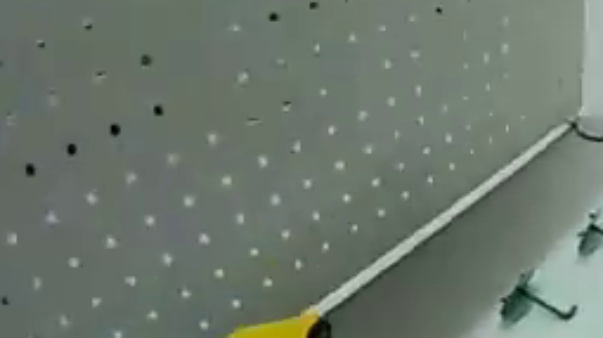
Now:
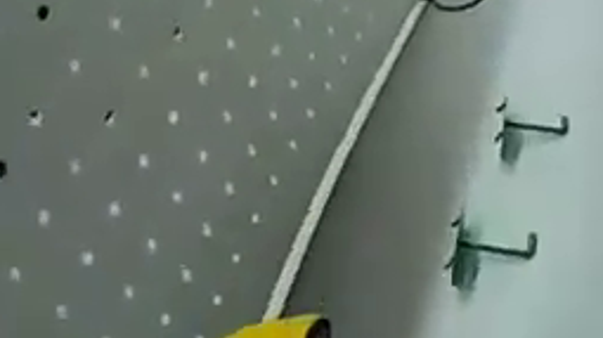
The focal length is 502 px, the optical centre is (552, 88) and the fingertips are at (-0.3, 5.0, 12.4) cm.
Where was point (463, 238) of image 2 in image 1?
[523, 287]
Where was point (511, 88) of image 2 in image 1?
out of view
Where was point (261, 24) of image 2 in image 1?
[420, 97]
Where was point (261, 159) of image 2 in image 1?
[378, 193]
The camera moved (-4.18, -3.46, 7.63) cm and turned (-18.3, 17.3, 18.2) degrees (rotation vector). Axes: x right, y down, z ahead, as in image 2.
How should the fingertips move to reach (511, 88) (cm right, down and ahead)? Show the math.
Match in image 1: out of view, so can't triangulate
Depth by eye ≈ 35.6 cm
Right of the camera = (x - centre x) × depth / focal length = (511 - 552) × 35.6 / 502 = -2.9 cm
Down from the camera = (y - centre y) × depth / focal length = (88 - 88) × 35.6 / 502 = 0.0 cm
Offset = (right, down, depth) - fingertips = (-2.9, 0.0, 35.6) - (-0.3, 5.0, 12.4) = (-2.6, -5.0, 23.2) cm
Between the fingers? no
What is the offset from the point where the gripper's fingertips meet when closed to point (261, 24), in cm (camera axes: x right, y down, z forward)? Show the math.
Match in image 1: (420, 97)
Lens distortion: too large to triangulate
Depth by eye ≈ 23.5 cm
Right of the camera ≈ -15.6 cm
Down from the camera ≈ -3.4 cm
Offset = (right, down, depth) - fingertips = (-15.6, -3.4, 23.5) - (-0.3, 5.0, 12.4) = (-15.3, -8.4, 11.1) cm
Between the fingers? no
